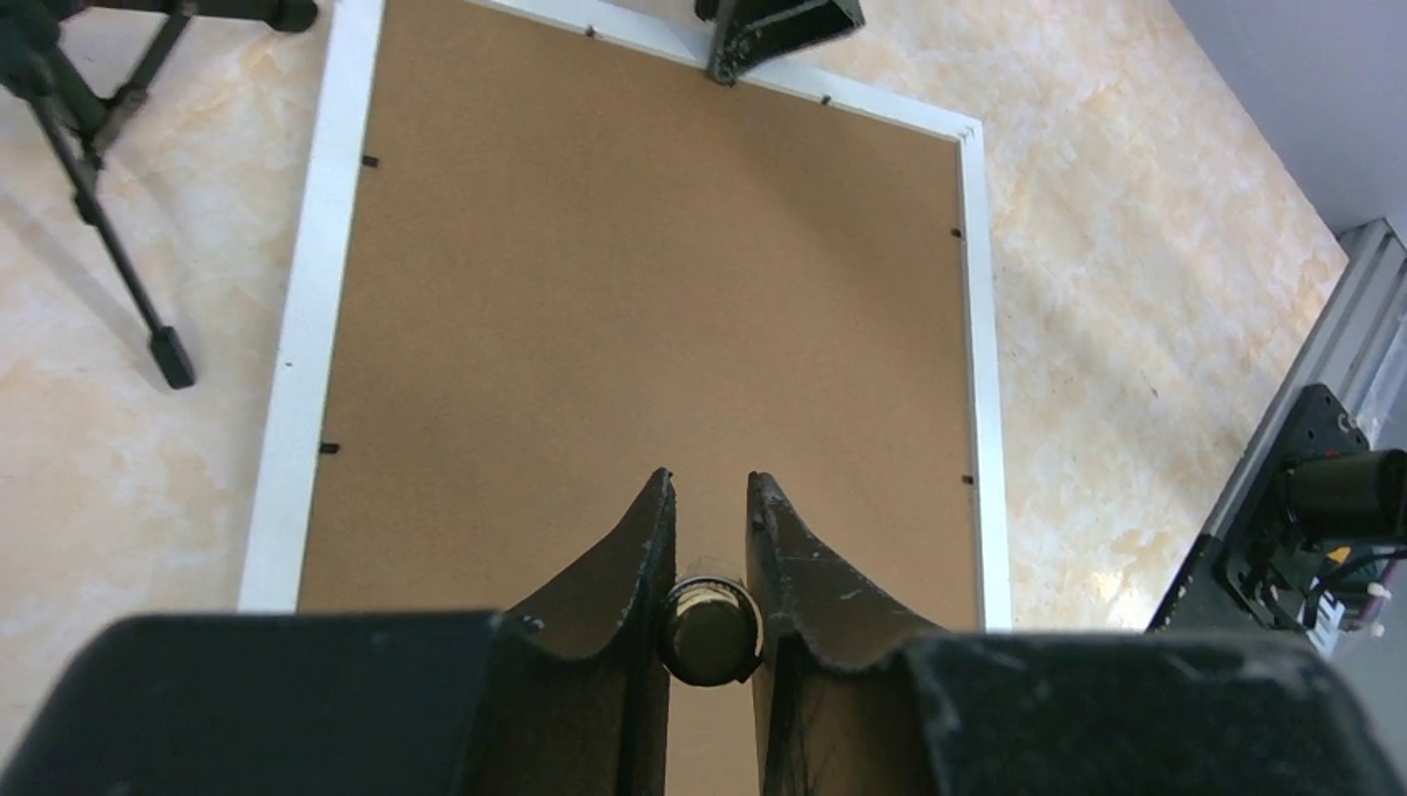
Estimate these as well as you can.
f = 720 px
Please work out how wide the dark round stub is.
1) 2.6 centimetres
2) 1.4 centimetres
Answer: 2
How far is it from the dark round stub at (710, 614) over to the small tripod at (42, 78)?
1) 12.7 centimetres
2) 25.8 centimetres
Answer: 2
